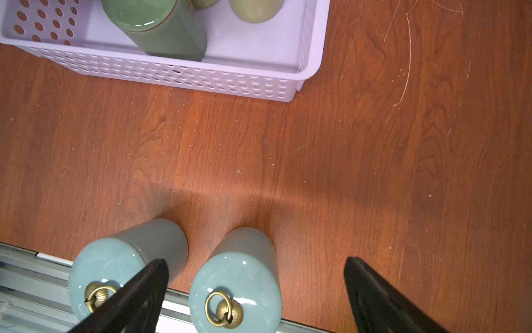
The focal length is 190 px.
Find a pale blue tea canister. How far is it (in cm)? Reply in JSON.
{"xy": [235, 302], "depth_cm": 14.3}
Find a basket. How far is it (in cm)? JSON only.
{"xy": [259, 61], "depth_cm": 24.8}
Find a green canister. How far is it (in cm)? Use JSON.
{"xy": [161, 24], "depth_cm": 17.7}
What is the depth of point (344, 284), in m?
0.23
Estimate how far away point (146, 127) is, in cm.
25.4
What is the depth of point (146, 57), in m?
0.17
